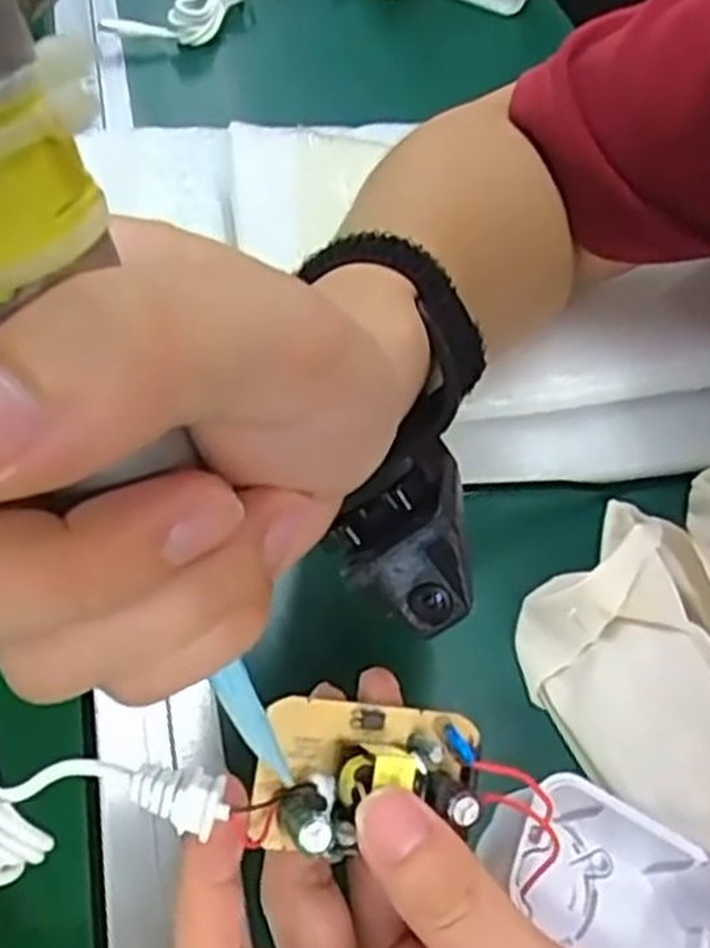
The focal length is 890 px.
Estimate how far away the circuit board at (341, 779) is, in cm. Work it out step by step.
Edge pixels: (254, 777), (476, 777)
Physical span ~ 5.7 cm
Span in pixels = 476 - 254 = 222 px
Distance from the camera = focal length * physical span / span in pixels = 890 * 5.7 / 222 = 22.9 cm
